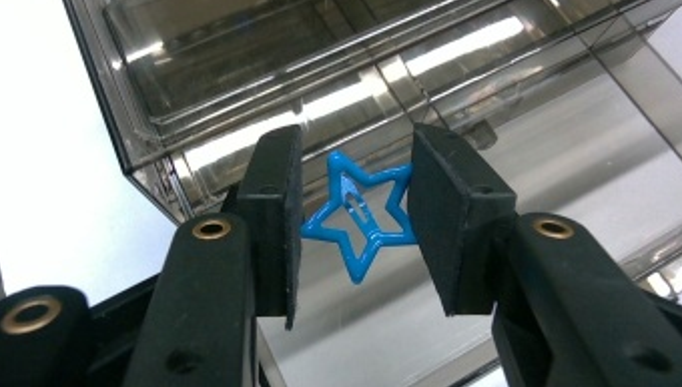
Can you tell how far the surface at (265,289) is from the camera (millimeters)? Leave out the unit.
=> 87
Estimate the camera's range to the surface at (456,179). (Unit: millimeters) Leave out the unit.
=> 87
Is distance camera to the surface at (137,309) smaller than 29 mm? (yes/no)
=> no
